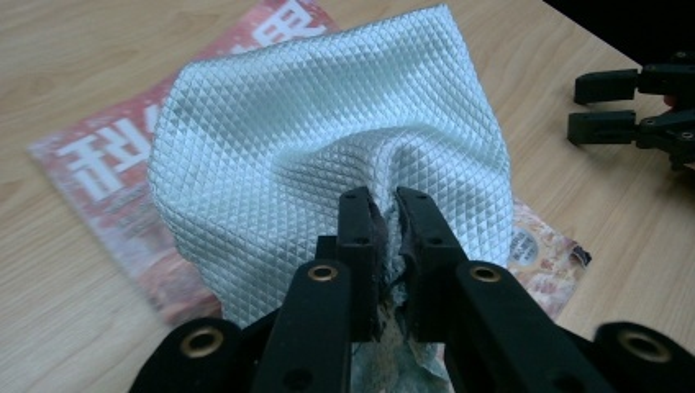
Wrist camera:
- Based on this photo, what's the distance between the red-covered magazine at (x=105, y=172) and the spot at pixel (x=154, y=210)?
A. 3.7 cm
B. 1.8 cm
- A.
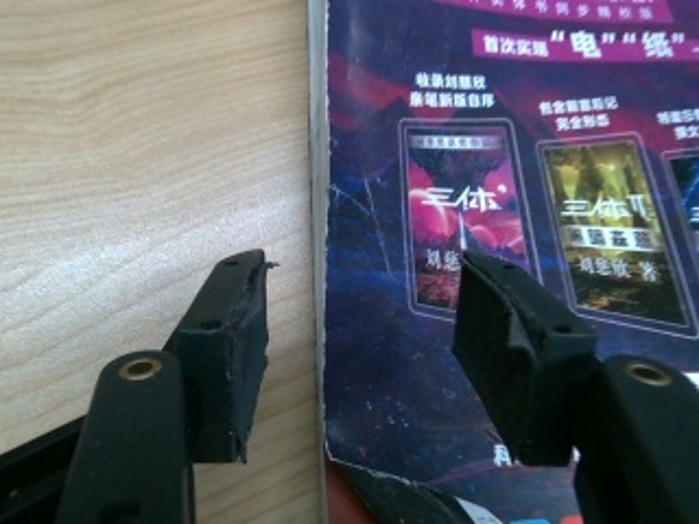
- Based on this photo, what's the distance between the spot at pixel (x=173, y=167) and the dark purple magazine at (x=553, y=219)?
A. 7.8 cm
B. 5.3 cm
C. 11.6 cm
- C.
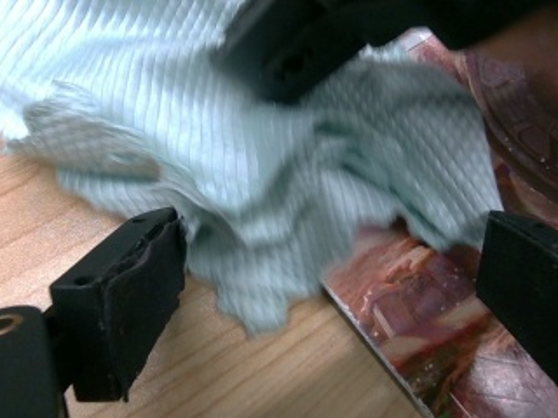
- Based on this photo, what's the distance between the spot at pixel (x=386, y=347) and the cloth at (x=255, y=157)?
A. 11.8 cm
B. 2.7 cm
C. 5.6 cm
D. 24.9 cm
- C.
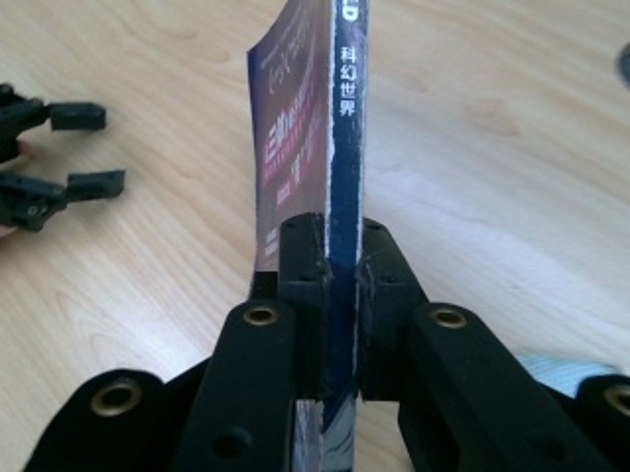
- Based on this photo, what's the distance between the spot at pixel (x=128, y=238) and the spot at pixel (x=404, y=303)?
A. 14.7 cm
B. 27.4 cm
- B.
